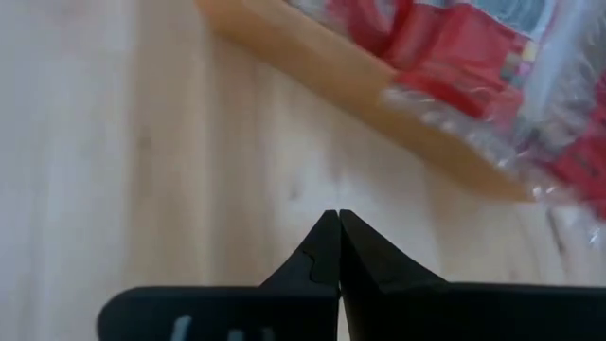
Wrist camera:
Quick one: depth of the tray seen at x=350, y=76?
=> Around 17.4 cm.
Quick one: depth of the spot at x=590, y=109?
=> Around 13.4 cm.
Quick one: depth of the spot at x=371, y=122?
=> Around 20.3 cm.
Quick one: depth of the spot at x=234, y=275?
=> Around 17.5 cm.
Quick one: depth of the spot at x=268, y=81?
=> Around 21.3 cm.
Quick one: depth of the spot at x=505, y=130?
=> Around 13.3 cm.
